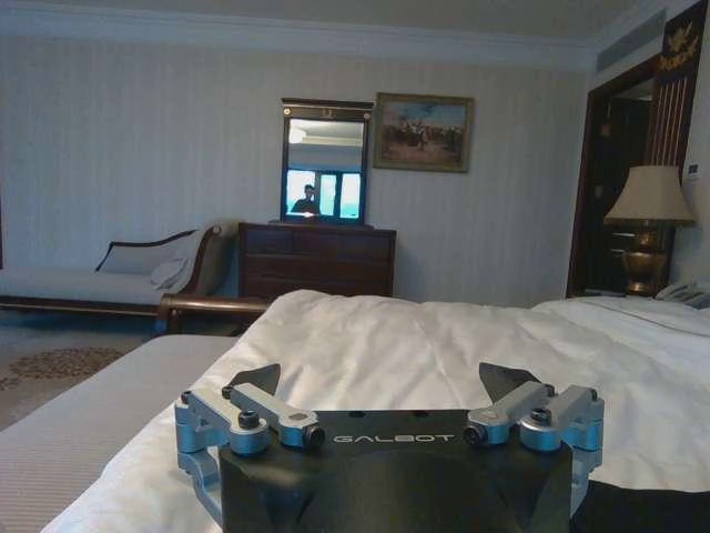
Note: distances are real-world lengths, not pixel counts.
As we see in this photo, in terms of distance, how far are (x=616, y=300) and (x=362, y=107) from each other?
2.533 metres

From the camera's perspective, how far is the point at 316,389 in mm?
788

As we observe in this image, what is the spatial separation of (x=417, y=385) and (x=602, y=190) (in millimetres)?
3403

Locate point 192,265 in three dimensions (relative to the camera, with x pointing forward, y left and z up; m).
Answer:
(2.979, 1.121, 0.043)

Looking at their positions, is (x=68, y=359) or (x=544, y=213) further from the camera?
(x=544, y=213)

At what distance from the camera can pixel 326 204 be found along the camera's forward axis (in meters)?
3.651

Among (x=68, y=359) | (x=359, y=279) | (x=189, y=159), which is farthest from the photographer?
(x=189, y=159)

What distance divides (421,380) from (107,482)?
1.850 feet

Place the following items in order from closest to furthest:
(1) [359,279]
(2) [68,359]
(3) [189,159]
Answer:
(2) [68,359] → (1) [359,279] → (3) [189,159]

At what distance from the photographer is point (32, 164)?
3.571 metres

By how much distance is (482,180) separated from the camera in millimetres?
3684

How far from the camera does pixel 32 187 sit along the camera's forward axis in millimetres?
3590

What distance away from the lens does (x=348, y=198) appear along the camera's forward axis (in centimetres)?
365.0

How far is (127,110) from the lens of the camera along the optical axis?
11.630 ft

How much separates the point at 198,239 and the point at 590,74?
336.5 centimetres

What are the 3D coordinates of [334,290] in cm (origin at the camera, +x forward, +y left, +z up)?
(325.0, 16.7, -13.4)

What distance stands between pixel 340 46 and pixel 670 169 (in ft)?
8.280

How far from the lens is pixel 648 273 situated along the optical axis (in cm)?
244.3

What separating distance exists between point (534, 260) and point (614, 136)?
116.3cm

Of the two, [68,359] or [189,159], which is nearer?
[68,359]

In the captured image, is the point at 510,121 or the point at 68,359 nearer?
the point at 68,359

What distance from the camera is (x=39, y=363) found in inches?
99.11

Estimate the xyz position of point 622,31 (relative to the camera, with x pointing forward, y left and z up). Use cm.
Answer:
(316.6, -193.8, 175.3)
